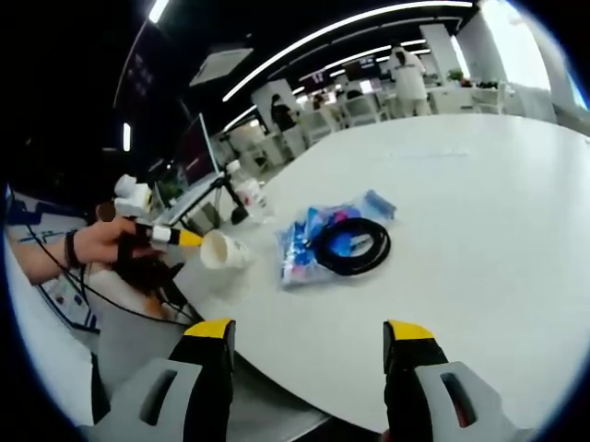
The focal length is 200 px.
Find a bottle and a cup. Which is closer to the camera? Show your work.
Bottle: pixel (246, 186), depth ≈ 44.2 cm
Cup: pixel (222, 252), depth ≈ 31.9 cm
Depths: 31.9 < 44.2
Closer to the camera: cup
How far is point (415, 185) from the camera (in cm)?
34.5
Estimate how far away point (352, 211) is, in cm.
34.4
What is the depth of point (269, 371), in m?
0.186
